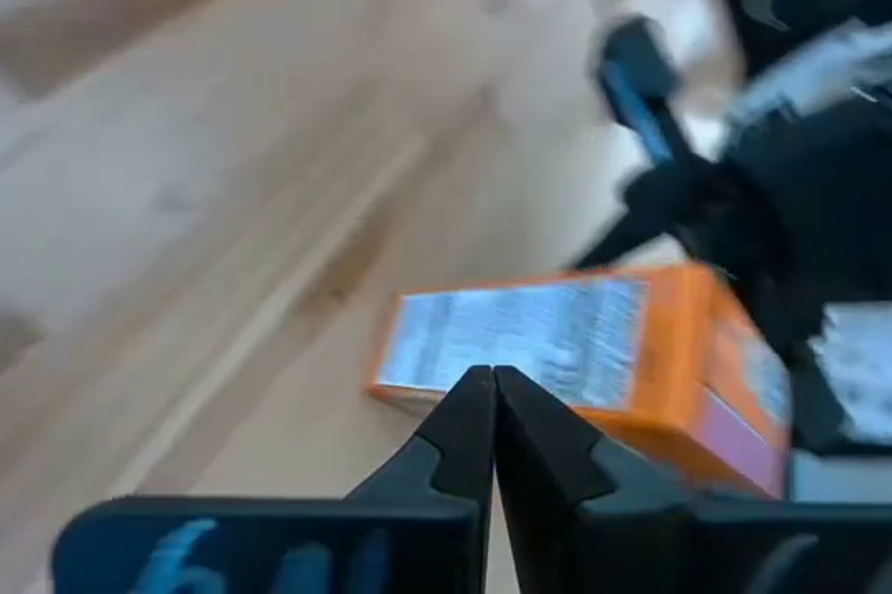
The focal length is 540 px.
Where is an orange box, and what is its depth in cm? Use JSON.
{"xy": [637, 342], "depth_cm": 12.9}
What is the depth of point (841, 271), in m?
0.176
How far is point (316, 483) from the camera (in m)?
0.187
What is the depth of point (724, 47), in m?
0.560
